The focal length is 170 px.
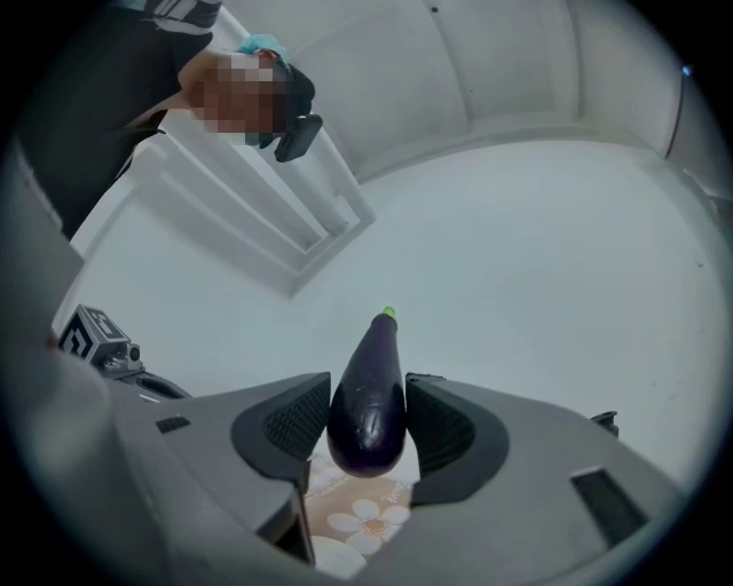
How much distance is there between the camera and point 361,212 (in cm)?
89.7

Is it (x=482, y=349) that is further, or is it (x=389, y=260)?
(x=389, y=260)

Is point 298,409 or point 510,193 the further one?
point 510,193

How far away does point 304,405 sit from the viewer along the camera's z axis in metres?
0.075

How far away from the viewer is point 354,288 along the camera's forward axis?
0.788 meters

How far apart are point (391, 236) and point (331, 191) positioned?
2.702 ft

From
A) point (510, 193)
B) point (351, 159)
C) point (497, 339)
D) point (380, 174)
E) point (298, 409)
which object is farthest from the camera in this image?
point (351, 159)

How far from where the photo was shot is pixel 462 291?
554 mm

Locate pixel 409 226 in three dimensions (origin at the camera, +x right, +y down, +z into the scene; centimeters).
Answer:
(20.5, -31.6, 79.9)

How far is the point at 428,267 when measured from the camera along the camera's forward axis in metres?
0.656

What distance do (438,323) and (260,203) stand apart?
3.666ft

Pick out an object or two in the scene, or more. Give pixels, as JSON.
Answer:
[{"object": "eggplant", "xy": [368, 394]}]

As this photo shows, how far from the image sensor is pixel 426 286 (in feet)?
2.048

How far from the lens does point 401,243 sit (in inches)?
30.55

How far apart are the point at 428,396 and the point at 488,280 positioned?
1.938ft

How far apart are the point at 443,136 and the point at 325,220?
1549 mm

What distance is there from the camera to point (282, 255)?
100.3cm

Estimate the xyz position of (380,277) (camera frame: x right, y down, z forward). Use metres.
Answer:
(0.058, -0.058, 0.746)
